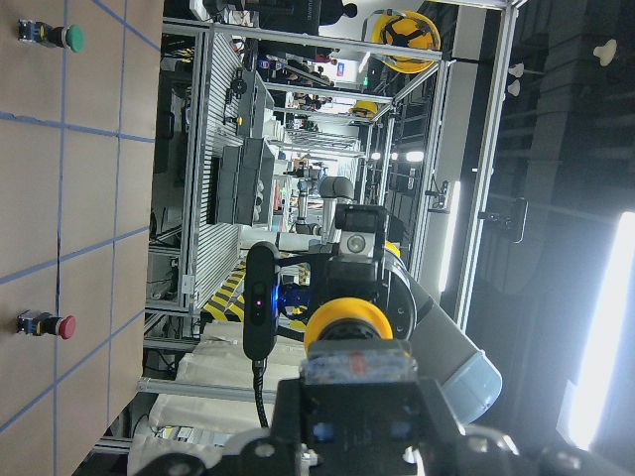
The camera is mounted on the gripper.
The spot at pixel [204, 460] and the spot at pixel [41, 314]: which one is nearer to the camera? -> the spot at pixel [204, 460]
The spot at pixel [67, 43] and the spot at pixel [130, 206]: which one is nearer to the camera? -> the spot at pixel [67, 43]
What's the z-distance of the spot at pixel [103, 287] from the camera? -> about 1036 millimetres
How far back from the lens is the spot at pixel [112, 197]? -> about 1030 millimetres
